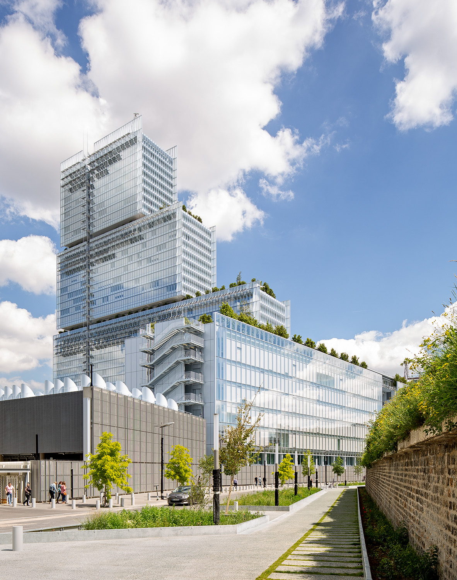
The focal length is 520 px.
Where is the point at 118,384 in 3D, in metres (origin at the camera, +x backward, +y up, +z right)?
(-52.31, -9.49, -11.03)

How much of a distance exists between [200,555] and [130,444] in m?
36.4

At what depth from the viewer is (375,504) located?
30.9 meters

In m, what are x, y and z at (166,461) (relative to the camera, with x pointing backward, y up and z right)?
(-56.69, -18.53, -6.76)

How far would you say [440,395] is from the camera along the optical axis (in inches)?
325

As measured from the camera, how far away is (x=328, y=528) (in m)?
22.1

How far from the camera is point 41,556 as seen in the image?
15141mm

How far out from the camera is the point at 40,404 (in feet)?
164

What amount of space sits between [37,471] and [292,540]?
27.1 meters

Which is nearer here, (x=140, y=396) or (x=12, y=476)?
(x=12, y=476)

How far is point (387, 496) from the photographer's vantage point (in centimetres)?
2202

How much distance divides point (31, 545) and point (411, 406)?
13760 millimetres

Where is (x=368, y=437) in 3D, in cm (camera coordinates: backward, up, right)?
(-3416, -962, 914)

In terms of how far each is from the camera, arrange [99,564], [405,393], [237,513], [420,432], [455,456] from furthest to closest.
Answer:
[237,513], [405,393], [99,564], [420,432], [455,456]

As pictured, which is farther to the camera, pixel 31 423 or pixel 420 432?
pixel 31 423

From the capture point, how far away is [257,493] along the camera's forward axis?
41.3 meters

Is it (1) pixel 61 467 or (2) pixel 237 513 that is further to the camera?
(1) pixel 61 467

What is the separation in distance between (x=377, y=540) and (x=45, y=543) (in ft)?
37.3

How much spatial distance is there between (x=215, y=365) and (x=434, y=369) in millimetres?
60967

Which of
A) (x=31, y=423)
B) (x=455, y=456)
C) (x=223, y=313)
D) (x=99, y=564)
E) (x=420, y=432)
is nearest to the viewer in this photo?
(x=455, y=456)

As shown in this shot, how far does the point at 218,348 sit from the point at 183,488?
3459 centimetres

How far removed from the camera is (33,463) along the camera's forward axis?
39344 mm

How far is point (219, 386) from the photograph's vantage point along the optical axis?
228 ft
